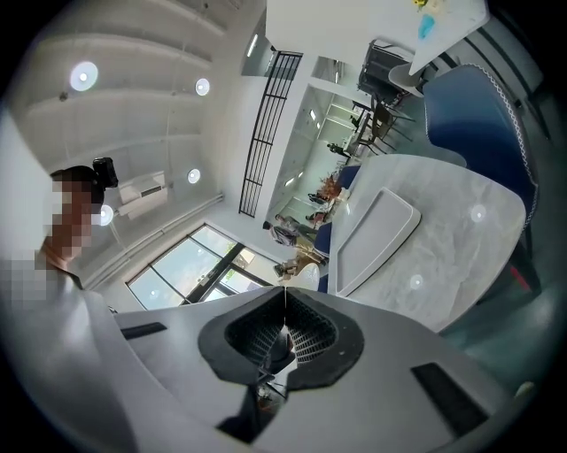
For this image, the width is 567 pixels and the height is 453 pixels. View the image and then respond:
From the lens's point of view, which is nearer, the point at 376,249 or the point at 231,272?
the point at 376,249

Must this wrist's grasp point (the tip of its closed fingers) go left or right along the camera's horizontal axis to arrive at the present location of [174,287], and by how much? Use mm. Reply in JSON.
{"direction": "left", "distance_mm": 2938}

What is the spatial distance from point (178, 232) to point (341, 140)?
7414 millimetres

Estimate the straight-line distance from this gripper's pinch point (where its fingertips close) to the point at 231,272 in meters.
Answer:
4.277

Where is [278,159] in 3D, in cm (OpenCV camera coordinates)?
(-20.5, -195.8, 400.9)

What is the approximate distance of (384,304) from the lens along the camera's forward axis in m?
0.246

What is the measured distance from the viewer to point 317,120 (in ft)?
15.081

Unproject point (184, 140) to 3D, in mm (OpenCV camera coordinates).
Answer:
(-3398, -2760, 3496)

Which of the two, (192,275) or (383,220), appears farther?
(192,275)

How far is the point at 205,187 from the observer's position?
17.098ft

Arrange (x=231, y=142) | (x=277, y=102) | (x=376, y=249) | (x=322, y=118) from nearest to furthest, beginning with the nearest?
(x=376, y=249)
(x=277, y=102)
(x=231, y=142)
(x=322, y=118)

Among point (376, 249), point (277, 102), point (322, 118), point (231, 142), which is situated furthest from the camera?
point (322, 118)

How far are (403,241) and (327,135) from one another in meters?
6.605

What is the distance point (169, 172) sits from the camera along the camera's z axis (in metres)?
3.542

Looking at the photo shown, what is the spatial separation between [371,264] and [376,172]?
559mm

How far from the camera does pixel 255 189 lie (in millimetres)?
4790

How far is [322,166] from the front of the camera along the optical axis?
603.0 centimetres

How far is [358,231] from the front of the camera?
0.559m

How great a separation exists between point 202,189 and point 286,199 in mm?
3869

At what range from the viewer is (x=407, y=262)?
23.8 cm

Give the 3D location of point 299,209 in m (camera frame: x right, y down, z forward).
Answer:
(0.723, -0.607, 6.510)

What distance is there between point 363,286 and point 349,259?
0.172m

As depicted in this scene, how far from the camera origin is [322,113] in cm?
459.0

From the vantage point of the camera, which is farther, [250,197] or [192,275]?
[250,197]

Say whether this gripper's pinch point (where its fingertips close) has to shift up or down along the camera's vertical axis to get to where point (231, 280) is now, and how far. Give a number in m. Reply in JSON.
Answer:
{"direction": "down", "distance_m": 1.660}

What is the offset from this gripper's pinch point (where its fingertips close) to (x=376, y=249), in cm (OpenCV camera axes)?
(29.7, 3.7, 26.5)

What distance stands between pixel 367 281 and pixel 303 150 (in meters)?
5.750
